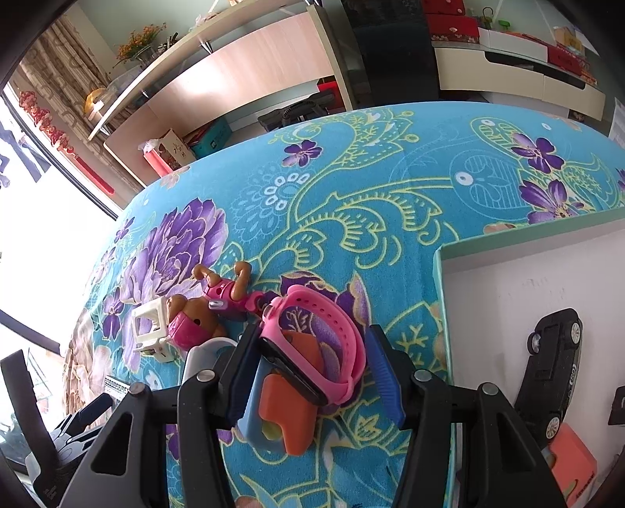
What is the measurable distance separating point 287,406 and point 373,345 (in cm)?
5.6

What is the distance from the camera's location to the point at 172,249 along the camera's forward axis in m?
0.24

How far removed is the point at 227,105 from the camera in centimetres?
111.9

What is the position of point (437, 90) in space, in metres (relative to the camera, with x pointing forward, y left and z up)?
(0.760, -0.578, 0.818)

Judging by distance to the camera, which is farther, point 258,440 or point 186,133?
point 186,133

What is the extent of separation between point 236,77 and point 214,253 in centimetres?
130.4

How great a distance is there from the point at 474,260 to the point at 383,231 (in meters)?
0.07

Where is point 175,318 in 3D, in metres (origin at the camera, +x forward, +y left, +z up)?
(0.142, 0.093, -0.034)

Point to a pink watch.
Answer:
[316, 332]

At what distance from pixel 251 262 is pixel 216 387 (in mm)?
127

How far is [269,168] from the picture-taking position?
0.24 meters

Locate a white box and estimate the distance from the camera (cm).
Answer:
[508, 281], 10.8 cm

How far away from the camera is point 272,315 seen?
0.399 feet

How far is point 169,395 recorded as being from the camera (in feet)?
0.21

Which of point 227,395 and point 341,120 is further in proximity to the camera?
point 341,120

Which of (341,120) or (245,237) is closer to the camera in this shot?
(245,237)

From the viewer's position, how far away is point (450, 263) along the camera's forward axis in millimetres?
118

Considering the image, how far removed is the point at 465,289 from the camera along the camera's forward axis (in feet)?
0.39

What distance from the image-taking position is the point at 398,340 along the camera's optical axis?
125 millimetres
